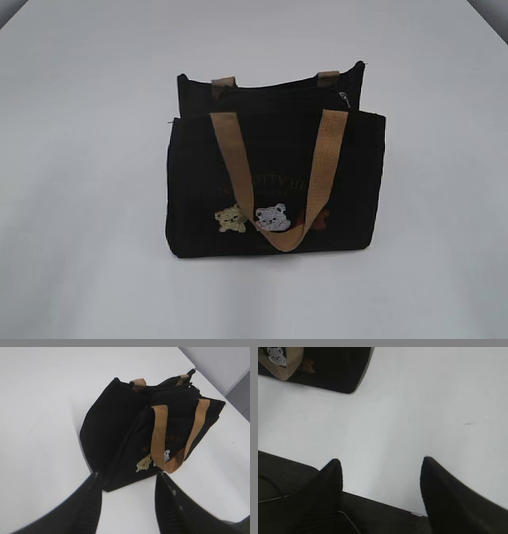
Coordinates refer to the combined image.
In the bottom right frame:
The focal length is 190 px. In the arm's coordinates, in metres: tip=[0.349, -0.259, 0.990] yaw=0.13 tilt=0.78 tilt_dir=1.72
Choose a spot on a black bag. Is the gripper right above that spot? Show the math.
Black bag: pixel (336, 370)
Going straight down, the gripper lands at: (382, 492)
Error right in the image ≈ -0.080 m
Error up in the image ≈ 0.207 m
Image right, in the arm's axes = (cos(yaw), sin(yaw)) = (cos(0.13), sin(0.13)) = (0.992, 0.130)
Image up, in the arm's axes = (-sin(yaw), cos(yaw)) = (-0.130, 0.992)
Move = error right × image right + error up × image up = -0.080 × (0.992, 0.130) + 0.207 × (-0.130, 0.992) = (-0.106, 0.195) m
Goal = tip + move = (0.349, -0.259) + (-0.106, 0.195) = (0.243, -0.064) m
Length of the move = √((-0.106)² + 0.195²) = 0.222 m
Lined up (within 0.02 m)? 0.222 ≥ 0.02, so no
